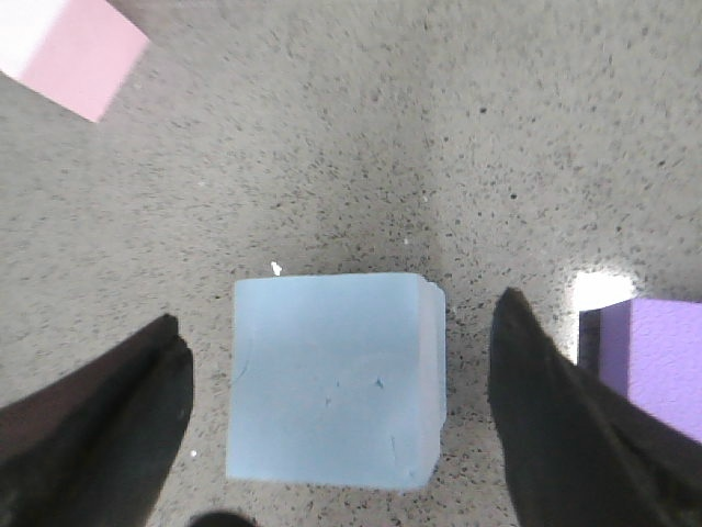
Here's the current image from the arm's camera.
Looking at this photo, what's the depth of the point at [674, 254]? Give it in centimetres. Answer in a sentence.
The distance between the lens and the point at [674, 254] is 24.3 cm.
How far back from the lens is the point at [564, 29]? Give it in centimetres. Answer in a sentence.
The scene depth at the point at [564, 29] is 27.2 cm.
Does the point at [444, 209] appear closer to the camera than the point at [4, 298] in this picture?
yes
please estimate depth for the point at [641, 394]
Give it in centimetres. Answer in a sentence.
In this image, the depth of the point at [641, 394] is roughly 18.4 cm.
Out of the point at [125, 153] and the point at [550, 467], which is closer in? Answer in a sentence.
Comparing the point at [125, 153] and the point at [550, 467], the smaller distance from the camera belongs to the point at [550, 467].
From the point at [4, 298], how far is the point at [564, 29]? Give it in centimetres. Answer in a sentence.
The actual distance between the point at [4, 298] and the point at [564, 29] is close to 35.2 cm.
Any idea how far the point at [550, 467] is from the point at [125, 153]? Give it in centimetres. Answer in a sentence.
The distance separating the point at [550, 467] and the point at [125, 153] is roughly 30.5 cm.
